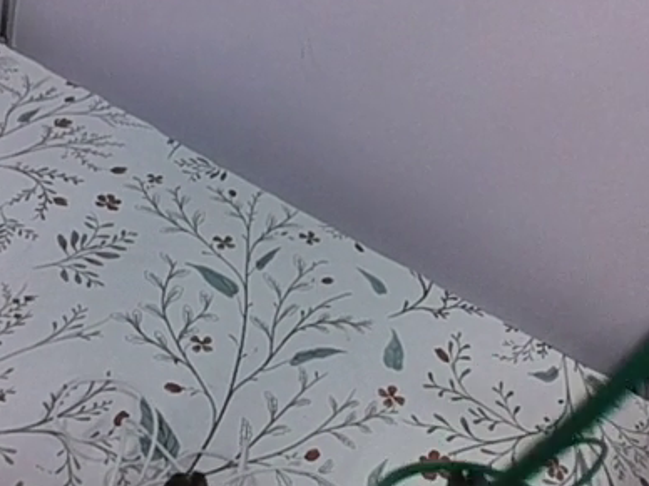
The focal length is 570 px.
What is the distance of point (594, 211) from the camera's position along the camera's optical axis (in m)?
0.383

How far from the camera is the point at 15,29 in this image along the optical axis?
0.544 meters

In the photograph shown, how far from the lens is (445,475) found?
0.262 metres

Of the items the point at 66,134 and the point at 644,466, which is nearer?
the point at 644,466

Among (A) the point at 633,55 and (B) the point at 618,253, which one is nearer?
(A) the point at 633,55

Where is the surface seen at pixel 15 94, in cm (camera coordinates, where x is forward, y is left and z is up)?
(41.0, 25.4, 11.9)

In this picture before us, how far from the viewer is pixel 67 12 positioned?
502 millimetres

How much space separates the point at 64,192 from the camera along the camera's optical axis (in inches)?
13.24

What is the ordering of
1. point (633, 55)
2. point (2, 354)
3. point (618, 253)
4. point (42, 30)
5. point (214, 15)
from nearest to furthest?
point (2, 354)
point (633, 55)
point (618, 253)
point (214, 15)
point (42, 30)

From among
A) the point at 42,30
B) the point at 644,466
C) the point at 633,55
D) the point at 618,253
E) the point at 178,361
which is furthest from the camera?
the point at 42,30

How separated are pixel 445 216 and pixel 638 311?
17.4 cm

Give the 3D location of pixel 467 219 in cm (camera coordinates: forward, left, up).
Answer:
(42.7, -10.9, 1.7)

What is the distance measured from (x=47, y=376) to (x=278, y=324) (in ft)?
0.419

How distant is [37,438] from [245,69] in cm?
33.5

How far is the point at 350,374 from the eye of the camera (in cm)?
29.9

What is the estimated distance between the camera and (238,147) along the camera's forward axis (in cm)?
48.5

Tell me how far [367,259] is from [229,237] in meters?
0.095

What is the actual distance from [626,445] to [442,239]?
210 mm

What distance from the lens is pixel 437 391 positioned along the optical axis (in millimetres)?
308

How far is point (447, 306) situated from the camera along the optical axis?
37.4 cm

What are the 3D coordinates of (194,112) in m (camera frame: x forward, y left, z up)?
(0.488, 0.115, 0.115)

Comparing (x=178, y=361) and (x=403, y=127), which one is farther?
(x=403, y=127)

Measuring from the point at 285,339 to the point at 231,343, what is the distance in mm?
30
